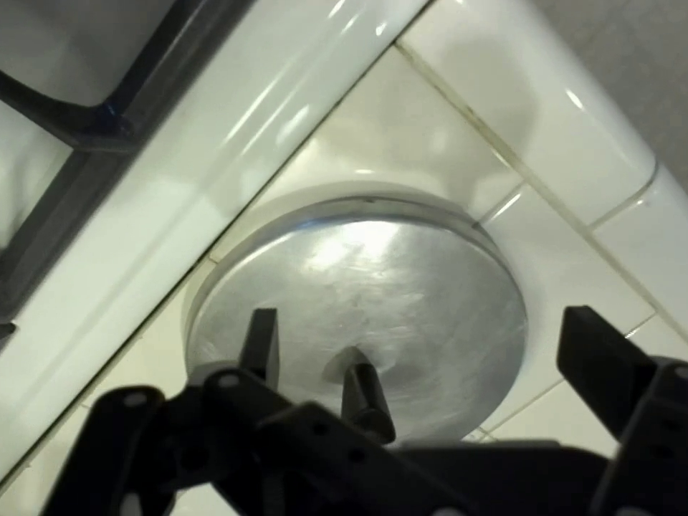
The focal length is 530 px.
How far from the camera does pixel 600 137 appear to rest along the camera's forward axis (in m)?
0.215

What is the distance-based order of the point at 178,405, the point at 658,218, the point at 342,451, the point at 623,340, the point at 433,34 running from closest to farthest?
the point at 342,451
the point at 178,405
the point at 623,340
the point at 433,34
the point at 658,218

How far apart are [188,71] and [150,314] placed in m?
0.120

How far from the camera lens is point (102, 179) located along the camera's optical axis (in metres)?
0.203

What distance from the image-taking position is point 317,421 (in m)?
0.094

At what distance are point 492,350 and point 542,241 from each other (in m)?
0.054

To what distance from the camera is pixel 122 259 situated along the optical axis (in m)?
0.228

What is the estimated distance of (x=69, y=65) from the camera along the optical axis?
0.644ft

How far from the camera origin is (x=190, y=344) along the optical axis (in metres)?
0.224

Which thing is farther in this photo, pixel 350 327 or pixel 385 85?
pixel 350 327

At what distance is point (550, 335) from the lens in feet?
0.886

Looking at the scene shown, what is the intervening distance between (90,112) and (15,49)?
0.121 ft

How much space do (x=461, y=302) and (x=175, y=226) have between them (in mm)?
125

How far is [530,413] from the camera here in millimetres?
301

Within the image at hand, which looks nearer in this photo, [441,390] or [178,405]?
[178,405]

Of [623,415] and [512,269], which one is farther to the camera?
[512,269]

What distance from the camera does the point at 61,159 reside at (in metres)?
0.219

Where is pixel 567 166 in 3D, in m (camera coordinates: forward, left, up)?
(0.221, -0.092, 0.038)

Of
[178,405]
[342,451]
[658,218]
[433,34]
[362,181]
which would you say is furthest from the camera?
[658,218]

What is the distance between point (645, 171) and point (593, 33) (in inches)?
45.22

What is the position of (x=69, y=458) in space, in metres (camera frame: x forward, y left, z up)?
(0.090, 0.048, -0.035)

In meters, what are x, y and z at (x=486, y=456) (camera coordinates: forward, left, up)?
(0.095, -0.025, -0.035)
